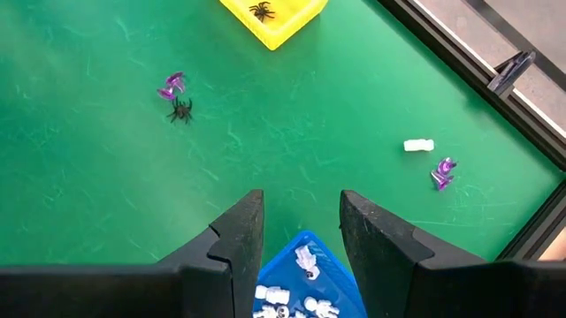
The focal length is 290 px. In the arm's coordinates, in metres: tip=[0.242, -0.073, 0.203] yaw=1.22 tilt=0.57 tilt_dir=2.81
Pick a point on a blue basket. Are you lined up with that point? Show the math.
Blue basket: pixel (332, 287)
Where the gripper would land: (293, 215)
Gap right in the picture: about 0.041 m
Gap up in the picture: about -0.073 m
Picture right, in the arm's axes = (cos(yaw), sin(yaw)) = (cos(1.22), sin(1.22)) = (0.344, 0.939)
Picture up, in the arm's axes = (-sin(yaw), cos(yaw)) = (-0.939, 0.344)
Move = gap right * picture right + gap up * picture up = 0.041 * (0.344, 0.939) + (-0.073) * (-0.939, 0.344) = (0.083, 0.013) m
Target = tip + move = (0.242, -0.073) + (0.083, 0.013) = (0.325, -0.060) m
Distance to move = sqrt(0.083^2 + 0.013^2) = 0.084 m
Lined up (within 0.02 m)? 0.084 >= 0.02, so no
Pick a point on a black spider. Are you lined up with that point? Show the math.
Black spider: pixel (181, 109)
Where the gripper would land: (293, 215)
Gap right in the picture: about -0.128 m
Gap up in the picture: about 0.119 m
Picture right, in the arm's axes = (cos(yaw), sin(yaw)) = (cos(1.22), sin(1.22)) = (0.344, 0.939)
Picture up, in the arm's axes = (-sin(yaw), cos(yaw)) = (-0.939, 0.344)
Move = gap right * picture right + gap up * picture up = -0.128 * (0.344, 0.939) + 0.119 * (-0.939, 0.344) = (-0.156, -0.079) m
Target = tip + move = (0.242, -0.073) + (-0.156, -0.079) = (0.086, -0.152) m
Distance to move = sqrt((-0.156)^2 + (-0.079)^2) = 0.175 m
Lined up (within 0.02 m)? 0.175 >= 0.02, so no
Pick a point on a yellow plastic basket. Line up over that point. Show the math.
Yellow plastic basket: pixel (297, 16)
Where the gripper would land: (293, 215)
Gap right in the picture: about 0.005 m
Gap up in the picture: about 0.205 m
Picture right, in the arm's axes = (cos(yaw), sin(yaw)) = (cos(1.22), sin(1.22)) = (0.344, 0.939)
Picture up, in the arm's axes = (-sin(yaw), cos(yaw)) = (-0.939, 0.344)
Move = gap right * picture right + gap up * picture up = 0.005 * (0.344, 0.939) + 0.205 * (-0.939, 0.344) = (-0.191, 0.075) m
Target = tip + move = (0.242, -0.073) + (-0.191, 0.075) = (0.051, 0.002) m
Distance to move = sqrt((-0.191)^2 + 0.075^2) = 0.205 m
Lined up already (within 0.02 m)? 0.205 >= 0.02, so no
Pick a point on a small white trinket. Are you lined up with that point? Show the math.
Small white trinket: pixel (417, 145)
Where the gripper would land: (293, 215)
Gap right in the picture: about 0.142 m
Gap up in the picture: about 0.078 m
Picture right, in the arm's axes = (cos(yaw), sin(yaw)) = (cos(1.22), sin(1.22)) = (0.344, 0.939)
Picture up, in the arm's axes = (-sin(yaw), cos(yaw)) = (-0.939, 0.344)
Move = gap right * picture right + gap up * picture up = 0.142 * (0.344, 0.939) + 0.078 * (-0.939, 0.344) = (-0.024, 0.160) m
Target = tip + move = (0.242, -0.073) + (-0.024, 0.160) = (0.218, 0.087) m
Distance to move = sqrt((-0.024)^2 + 0.160^2) = 0.162 m
Lined up (within 0.02 m)? 0.162 >= 0.02, so no
